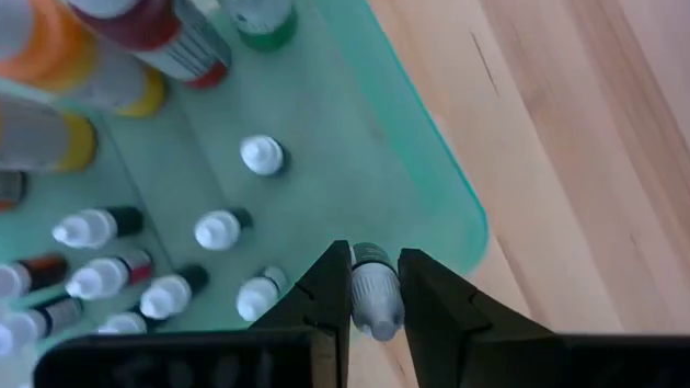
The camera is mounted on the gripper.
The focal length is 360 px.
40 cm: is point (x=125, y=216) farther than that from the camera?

nope

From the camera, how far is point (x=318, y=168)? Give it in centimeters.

about 20.3 cm

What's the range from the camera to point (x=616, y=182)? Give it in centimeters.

about 21.1 cm

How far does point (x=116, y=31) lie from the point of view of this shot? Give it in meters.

about 0.124 m

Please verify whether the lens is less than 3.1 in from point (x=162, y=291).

nope

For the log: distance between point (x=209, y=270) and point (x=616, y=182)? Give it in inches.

about 9.7 in

